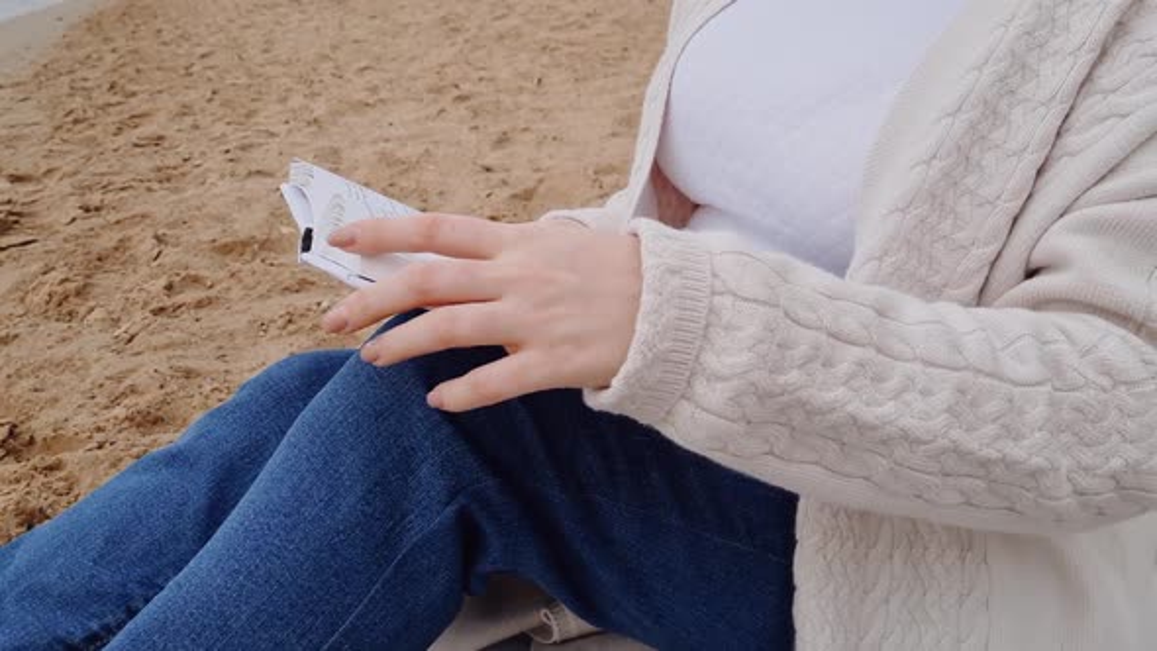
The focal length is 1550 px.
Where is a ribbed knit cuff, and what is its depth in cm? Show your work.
Pixel: (661, 326)
Opposite edges: (638, 420), (683, 234)
Span in the image = √((683 − 638)² + (420 − 234)²) = 191 px
True span ≈ 10.5 cm
Distance from the camera = focal length × true span ÷ span in the image = 1550 × 10.5 ÷ 191 = 85.2 cm
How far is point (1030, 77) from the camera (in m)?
0.957
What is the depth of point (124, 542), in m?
1.081
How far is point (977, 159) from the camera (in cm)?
95.8
